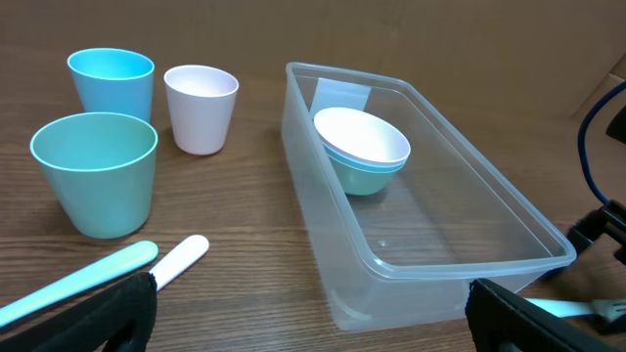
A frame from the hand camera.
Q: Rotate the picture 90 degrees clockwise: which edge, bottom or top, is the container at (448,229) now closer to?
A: bottom
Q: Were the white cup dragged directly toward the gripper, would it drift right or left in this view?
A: right
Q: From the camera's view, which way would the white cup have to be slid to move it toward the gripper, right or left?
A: right
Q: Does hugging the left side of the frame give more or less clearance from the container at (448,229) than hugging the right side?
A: more
